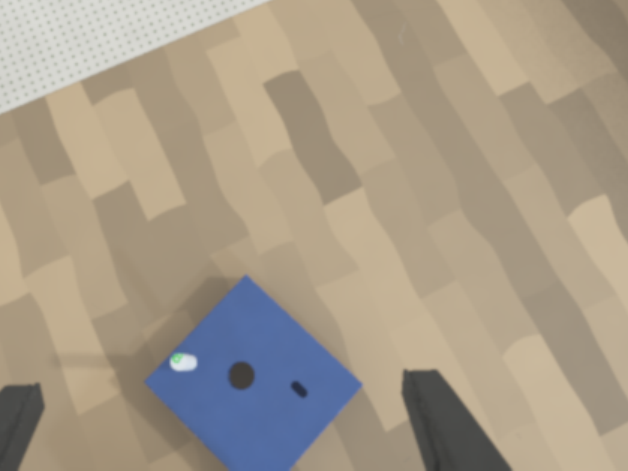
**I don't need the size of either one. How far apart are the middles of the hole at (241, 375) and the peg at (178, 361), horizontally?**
2 centimeters.

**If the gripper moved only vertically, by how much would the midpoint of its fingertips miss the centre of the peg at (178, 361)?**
3 centimeters.

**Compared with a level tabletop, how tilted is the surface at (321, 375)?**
0°.

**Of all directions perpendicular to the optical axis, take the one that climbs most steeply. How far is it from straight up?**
78°.

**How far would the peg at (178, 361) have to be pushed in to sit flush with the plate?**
3 centimeters.

